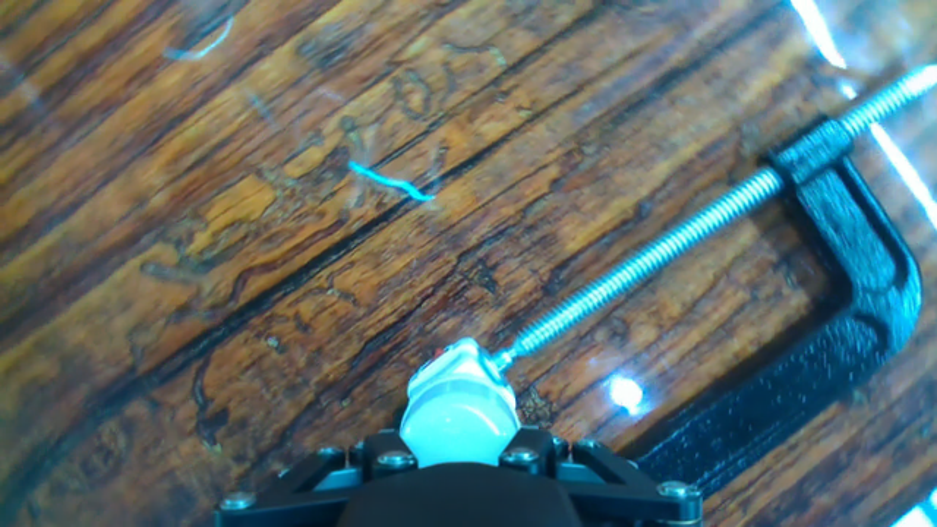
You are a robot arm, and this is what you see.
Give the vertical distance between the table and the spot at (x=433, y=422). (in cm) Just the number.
9.2

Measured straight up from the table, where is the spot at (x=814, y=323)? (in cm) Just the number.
0.0

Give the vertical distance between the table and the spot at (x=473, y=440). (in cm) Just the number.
9.4

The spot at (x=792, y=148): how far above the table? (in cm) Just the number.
2.4

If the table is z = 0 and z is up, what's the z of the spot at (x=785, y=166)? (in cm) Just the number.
2.7

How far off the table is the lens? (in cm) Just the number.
35.0

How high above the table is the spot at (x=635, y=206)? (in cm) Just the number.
0.0

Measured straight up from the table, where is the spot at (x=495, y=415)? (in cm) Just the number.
8.8

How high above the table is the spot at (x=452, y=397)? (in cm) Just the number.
8.6

